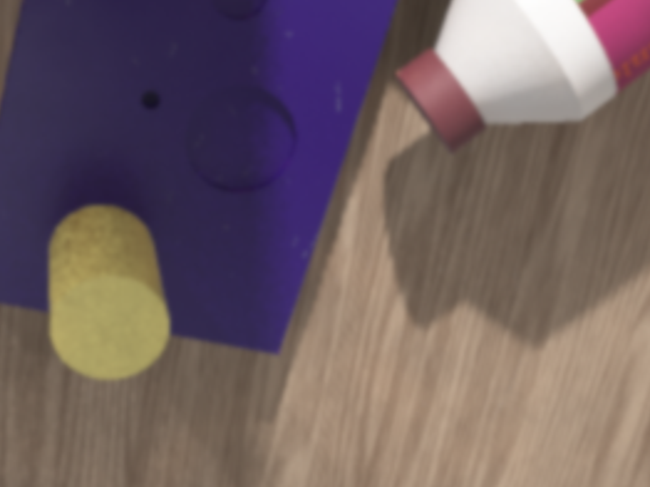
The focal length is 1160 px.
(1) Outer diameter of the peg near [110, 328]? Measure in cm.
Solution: 3.2 centimetres
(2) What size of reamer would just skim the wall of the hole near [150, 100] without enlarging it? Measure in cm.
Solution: 0.6 centimetres
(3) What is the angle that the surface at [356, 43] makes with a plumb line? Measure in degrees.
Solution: 90°
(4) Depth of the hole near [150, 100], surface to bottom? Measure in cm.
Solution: 0.6 centimetres
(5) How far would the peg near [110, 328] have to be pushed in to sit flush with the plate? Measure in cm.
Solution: 5.2 centimetres
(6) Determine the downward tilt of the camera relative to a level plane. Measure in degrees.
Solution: 64°
